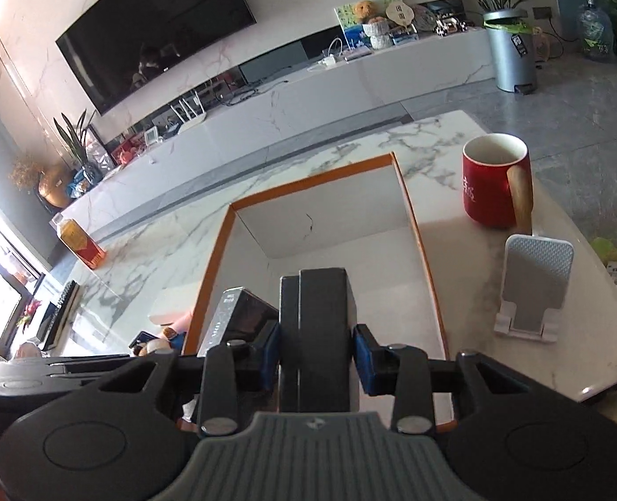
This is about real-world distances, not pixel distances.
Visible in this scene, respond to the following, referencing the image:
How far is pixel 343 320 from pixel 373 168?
0.256m

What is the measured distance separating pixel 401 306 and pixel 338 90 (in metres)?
1.486

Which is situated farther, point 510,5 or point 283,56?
point 283,56

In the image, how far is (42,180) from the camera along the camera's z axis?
1.929 meters

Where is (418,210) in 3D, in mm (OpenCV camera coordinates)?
(147, -53, 420)

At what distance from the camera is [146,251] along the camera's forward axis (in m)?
0.665

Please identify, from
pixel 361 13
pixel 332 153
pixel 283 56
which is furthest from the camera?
pixel 283 56

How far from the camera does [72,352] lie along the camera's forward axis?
534 millimetres

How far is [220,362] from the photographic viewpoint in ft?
0.267

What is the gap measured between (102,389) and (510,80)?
1715 mm

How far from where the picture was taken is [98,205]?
6.926 ft

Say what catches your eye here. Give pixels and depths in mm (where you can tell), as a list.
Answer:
- orange drink carton (81, 244): 699 mm
- dark grey box (317, 330): 127 mm
- white phone stand (534, 286): 225 mm
- cardboard box (310, 180): 364 mm
- photo card box (240, 312)

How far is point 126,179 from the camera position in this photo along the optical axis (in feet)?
6.423

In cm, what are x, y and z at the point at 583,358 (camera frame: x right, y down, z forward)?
(24.6, 9.7, 20.6)

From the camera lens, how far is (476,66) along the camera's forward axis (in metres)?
1.346

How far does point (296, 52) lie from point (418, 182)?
1571 millimetres

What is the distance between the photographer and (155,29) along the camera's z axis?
138.2 centimetres

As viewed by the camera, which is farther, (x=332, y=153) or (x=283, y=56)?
(x=283, y=56)
